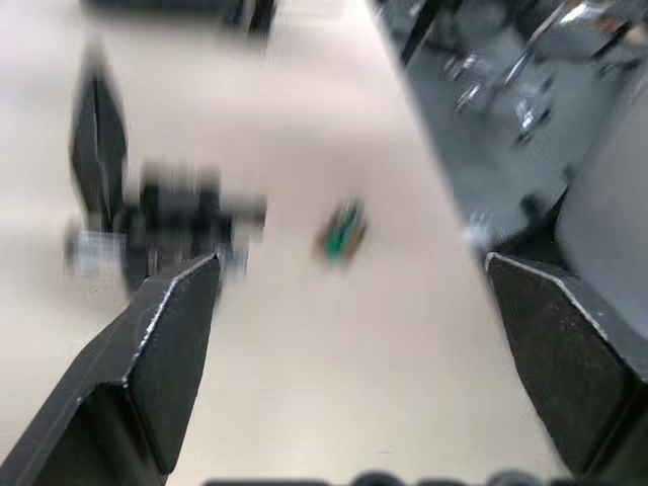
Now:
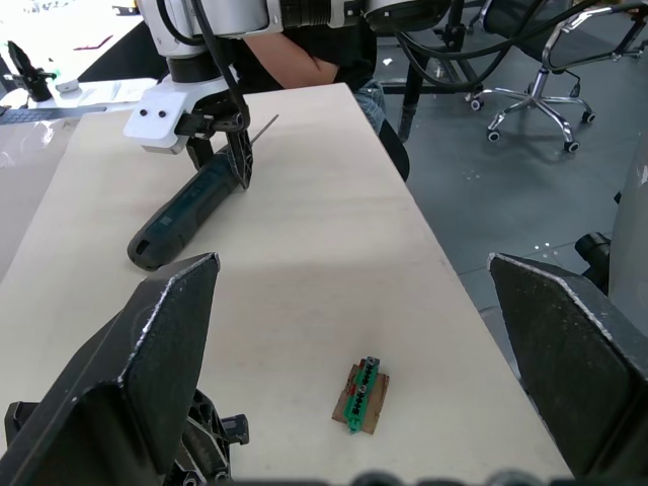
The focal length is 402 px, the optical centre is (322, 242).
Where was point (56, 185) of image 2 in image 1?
out of view
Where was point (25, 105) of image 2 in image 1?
out of view
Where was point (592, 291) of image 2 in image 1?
on the gripper
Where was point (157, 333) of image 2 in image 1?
on the gripper
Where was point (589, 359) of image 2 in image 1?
on the gripper
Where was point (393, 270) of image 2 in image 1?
[384, 149]
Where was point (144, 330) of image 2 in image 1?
on the gripper
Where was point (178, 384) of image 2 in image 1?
on the gripper
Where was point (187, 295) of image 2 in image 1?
on the gripper
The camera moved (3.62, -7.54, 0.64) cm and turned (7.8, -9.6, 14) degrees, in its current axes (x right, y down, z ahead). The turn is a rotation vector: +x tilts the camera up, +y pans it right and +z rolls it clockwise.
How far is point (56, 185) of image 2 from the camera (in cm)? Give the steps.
Same point in image 1: out of view, so can't triangulate
Depth: about 45.7 cm
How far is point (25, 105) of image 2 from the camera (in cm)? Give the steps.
Same point in image 1: out of view, so can't triangulate
Depth: about 95.8 cm
